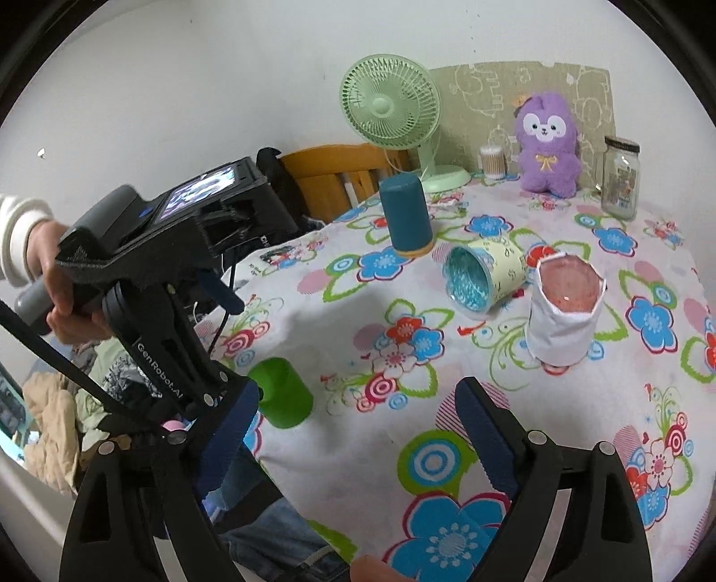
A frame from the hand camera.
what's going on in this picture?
a gripper is held over a flowery tablecloth with several cups on it, while another hand-held gripper is at the left and a fan, a purple plush toy and a glass jar sit at the back.
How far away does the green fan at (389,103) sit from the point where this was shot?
Around 41.0 cm
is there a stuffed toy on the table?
yes, there is
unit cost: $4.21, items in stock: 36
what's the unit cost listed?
$4.21
